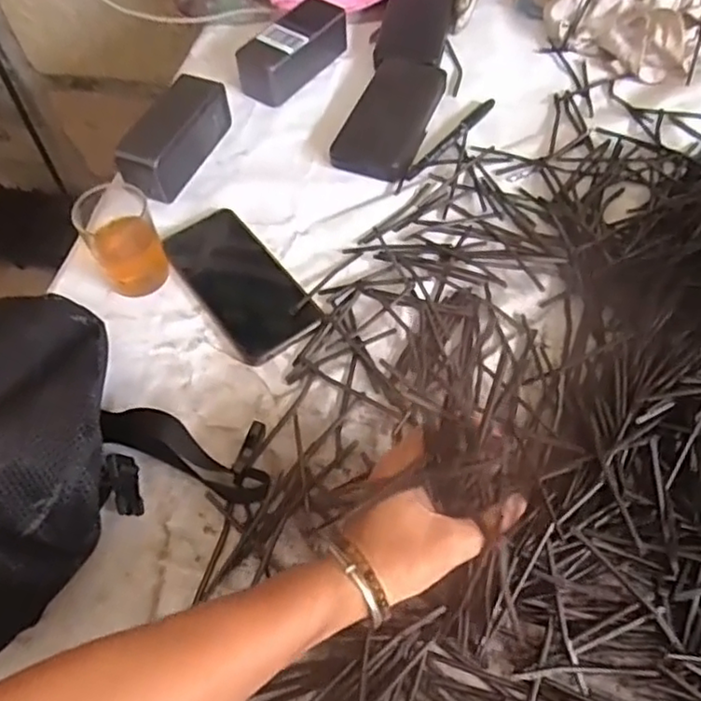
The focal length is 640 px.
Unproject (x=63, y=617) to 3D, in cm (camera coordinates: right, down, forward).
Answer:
(-18.3, 17.0, 41.1)

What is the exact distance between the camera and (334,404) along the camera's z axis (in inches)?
19.54

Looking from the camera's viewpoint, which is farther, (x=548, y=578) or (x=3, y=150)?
(x=3, y=150)

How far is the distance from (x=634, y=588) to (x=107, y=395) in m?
0.40

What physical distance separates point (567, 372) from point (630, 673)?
0.21 meters

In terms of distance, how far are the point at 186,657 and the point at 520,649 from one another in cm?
21.3

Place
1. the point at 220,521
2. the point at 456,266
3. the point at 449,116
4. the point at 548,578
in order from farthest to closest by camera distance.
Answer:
the point at 449,116
the point at 456,266
the point at 220,521
the point at 548,578

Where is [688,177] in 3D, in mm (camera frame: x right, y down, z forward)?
(312, -160, 596)

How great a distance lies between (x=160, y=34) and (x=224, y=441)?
88.9 cm

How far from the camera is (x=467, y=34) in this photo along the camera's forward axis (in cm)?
74.4

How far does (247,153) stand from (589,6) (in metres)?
0.41

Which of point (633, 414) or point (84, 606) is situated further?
point (633, 414)

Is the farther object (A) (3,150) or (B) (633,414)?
(A) (3,150)

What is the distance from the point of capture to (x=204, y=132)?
0.64 metres

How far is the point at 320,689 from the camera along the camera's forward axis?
390 mm

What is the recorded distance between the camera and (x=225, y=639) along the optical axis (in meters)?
0.30

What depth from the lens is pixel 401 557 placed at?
13.71 inches

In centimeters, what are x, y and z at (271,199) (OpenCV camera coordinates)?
(-7.6, -14.5, 62.0)

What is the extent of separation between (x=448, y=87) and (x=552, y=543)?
0.50 meters

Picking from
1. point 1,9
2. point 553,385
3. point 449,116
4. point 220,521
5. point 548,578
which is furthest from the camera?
point 1,9

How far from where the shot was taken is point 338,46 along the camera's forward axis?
2.447 ft

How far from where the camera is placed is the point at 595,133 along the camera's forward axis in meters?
0.64

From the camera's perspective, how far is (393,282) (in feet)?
1.81
